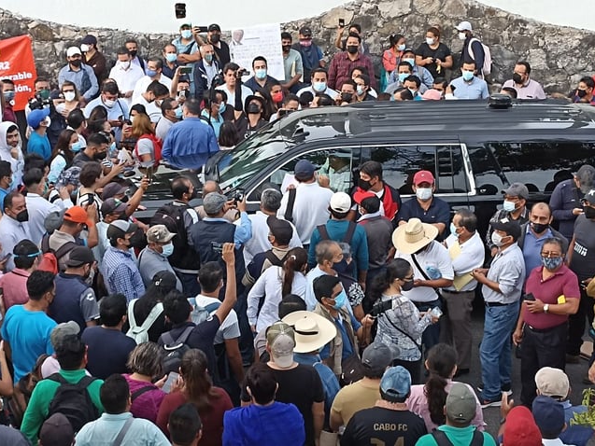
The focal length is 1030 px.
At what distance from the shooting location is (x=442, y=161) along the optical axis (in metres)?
9.88

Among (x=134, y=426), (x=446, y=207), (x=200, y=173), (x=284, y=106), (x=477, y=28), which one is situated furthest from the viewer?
(x=477, y=28)

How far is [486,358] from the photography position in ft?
27.1

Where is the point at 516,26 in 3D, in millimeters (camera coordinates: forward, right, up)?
(16621, 3527, 3173)

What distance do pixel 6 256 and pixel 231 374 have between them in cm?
222

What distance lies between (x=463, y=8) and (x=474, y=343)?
8.57m

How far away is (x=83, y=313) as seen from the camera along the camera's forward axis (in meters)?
7.39

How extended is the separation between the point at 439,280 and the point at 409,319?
1062 millimetres

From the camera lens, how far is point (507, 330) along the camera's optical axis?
8.24 m

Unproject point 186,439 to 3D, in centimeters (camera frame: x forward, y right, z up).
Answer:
(551, -59, -116)

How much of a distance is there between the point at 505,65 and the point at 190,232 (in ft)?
31.6

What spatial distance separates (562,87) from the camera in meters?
16.7

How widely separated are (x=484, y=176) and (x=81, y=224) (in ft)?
12.6

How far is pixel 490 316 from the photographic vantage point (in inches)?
325

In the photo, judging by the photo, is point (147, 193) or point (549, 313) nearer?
point (549, 313)

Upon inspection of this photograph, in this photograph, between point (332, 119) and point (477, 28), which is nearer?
point (332, 119)

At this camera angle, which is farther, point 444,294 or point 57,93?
point 57,93

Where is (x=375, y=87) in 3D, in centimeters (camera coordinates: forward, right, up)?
(1592, 120, 210)

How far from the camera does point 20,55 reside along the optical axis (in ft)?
47.1

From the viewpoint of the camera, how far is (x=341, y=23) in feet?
54.5

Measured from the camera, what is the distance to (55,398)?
5.92 metres

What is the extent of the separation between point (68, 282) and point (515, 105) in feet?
19.1

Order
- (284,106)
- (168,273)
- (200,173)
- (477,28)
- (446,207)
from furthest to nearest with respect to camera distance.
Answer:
(477,28)
(284,106)
(200,173)
(446,207)
(168,273)
